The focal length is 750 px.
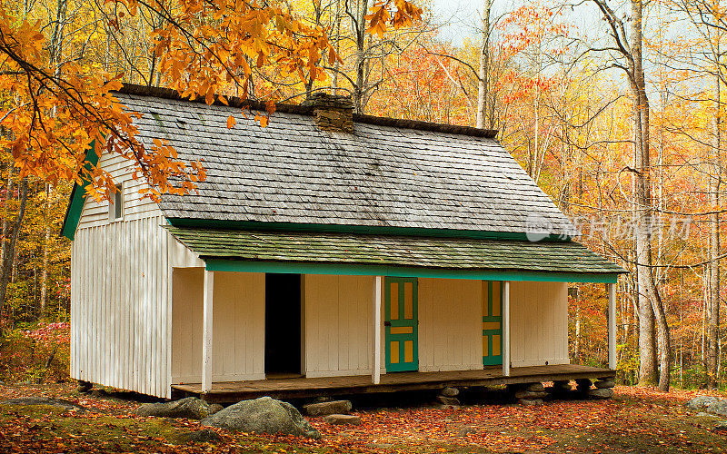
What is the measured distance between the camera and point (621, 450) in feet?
31.6

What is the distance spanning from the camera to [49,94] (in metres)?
8.64

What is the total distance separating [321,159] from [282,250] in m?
3.64

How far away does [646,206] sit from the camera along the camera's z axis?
1177cm

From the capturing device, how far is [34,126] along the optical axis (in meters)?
7.73

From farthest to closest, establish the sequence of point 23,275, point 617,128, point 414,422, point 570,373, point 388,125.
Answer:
1. point 617,128
2. point 23,275
3. point 388,125
4. point 570,373
5. point 414,422

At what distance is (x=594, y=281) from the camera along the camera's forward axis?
586 inches

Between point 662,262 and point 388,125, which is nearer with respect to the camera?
point 388,125

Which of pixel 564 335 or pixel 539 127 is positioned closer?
pixel 564 335

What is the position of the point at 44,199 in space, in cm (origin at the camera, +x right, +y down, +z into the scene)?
(-991, -86, 2339)

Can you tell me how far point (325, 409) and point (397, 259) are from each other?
281 cm

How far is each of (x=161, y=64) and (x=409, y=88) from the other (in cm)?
2587

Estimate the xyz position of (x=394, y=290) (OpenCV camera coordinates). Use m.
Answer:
(0.61, 1.22, 14.55)

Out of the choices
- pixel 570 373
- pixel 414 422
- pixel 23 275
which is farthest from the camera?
pixel 23 275

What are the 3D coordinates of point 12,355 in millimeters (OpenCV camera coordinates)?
(-10063, 3684, 21594)

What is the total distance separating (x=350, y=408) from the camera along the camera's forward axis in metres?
12.2

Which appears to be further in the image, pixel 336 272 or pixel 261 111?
pixel 261 111

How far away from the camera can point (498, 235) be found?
618 inches

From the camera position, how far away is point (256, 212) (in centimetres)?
1299

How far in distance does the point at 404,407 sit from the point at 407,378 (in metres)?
0.52

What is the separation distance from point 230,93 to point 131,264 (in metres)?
17.6

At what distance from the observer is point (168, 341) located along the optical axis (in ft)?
39.8

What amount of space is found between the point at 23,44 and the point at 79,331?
9.90 meters
